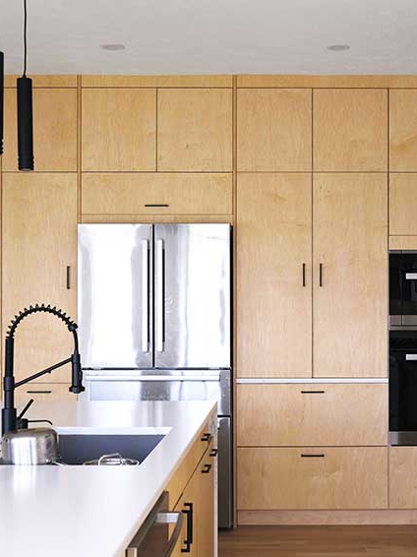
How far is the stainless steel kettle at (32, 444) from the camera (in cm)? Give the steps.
Edges: (0, 448), (58, 445)
True size ≈ 16.2 cm
Size in pixels = sqrt((58 - 0)^2 + (448 - 445)^2) = 58 px
Focal length ≈ 800 px
Distance = focal length * true size / size in pixels = 800 * 16.2 / 58 = 223.4 cm
